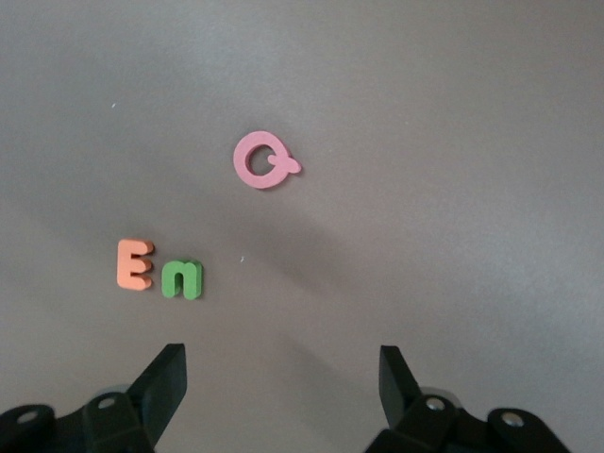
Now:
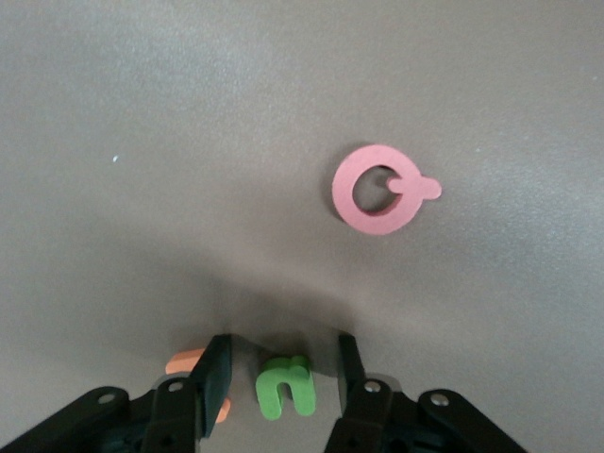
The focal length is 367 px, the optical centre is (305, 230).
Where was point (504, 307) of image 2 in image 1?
[331, 253]
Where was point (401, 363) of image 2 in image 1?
[261, 280]
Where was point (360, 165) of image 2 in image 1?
[252, 142]
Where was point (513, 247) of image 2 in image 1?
[340, 213]
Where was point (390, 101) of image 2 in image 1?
[276, 106]
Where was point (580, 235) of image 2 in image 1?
[383, 213]
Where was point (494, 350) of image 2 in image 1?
[321, 282]
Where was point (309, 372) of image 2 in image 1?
[197, 268]
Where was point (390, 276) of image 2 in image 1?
[261, 217]
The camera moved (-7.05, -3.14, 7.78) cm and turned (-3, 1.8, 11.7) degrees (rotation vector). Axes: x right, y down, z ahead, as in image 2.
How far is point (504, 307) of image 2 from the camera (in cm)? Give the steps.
In image 1: (331, 253)
Lens distortion: small
With the camera's turn undone = (331, 253) rotated by (3, -1.8, -11.7) degrees = (322, 229)
Disparity in x = 322 - 504 = -182 px
Pixels from centre = 322 - 305 = 17 px
Depth = (focal length · move right - pixels from centre · move ahead) / disparity = (367 · (-7.05) - 17 · 7.78) / (-182) = (-2587.35 - 132.26) / (-182) = -2719.61 / (-182) = 14.9 cm
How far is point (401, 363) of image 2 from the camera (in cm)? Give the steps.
In image 1: (261, 280)
Lens distortion: small
With the camera's turn undone = (261, 280) rotated by (3, -1.8, -11.7) degrees = (259, 270)
Disparity in x = 259 - 401 = -142 px
Pixels from centre = 259 - 305 = -46 px
Depth = (focal length · move right - pixels from centre · move ahead) / disparity = (367 · (-7.05) - (-46) · 7.78) / (-142) = (-2587.35 - (-357.88)) / (-142) = -2229.47 / (-142) = 15.7 cm
